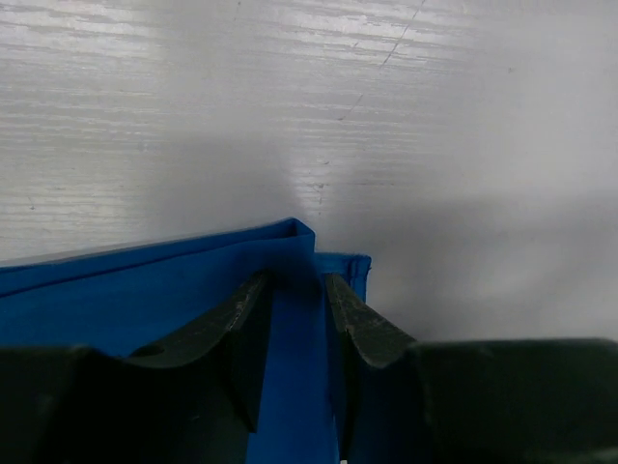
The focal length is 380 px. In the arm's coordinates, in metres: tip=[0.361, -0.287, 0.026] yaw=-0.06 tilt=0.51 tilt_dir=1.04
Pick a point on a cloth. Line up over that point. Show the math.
Cloth: pixel (114, 302)
Going straight down, the gripper lands at: (295, 275)
Offset right in the image ≈ -0.069 m
Offset up in the image ≈ -0.002 m
Image right, in the arm's axes = (cos(yaw), sin(yaw)) = (cos(-0.06), sin(-0.06)) = (0.998, -0.060)
Image up, in the arm's axes = (-sin(yaw), cos(yaw)) = (0.060, 0.998)
Move = offset right × image right + offset up × image up = -0.069 × (0.998, -0.060) + (-0.002) × (0.060, 0.998) = (-0.069, 0.002) m
Goal = tip + move = (0.361, -0.287) + (-0.069, 0.002) = (0.292, -0.285) m
Distance to move = √((-0.069)² + 0.002²) = 0.069 m
Lined up to begin with (within 0.02 m)? 0.069 ≥ 0.02, so no
